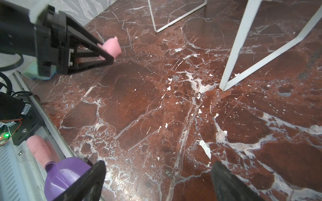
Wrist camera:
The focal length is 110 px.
**Question:** what correction lines the end effector up with the purple plastic toy shovel at <64, 173>? horizontal and vertical
Answer in millimeters. No need to be exact.
**Answer:** Left 154 mm / down 100 mm.

**Question:** Estimate the camera's range to the purple plastic toy shovel at <64, 173>. Answer in millimeters. No need to be exact.
**Answer:** 190 mm.

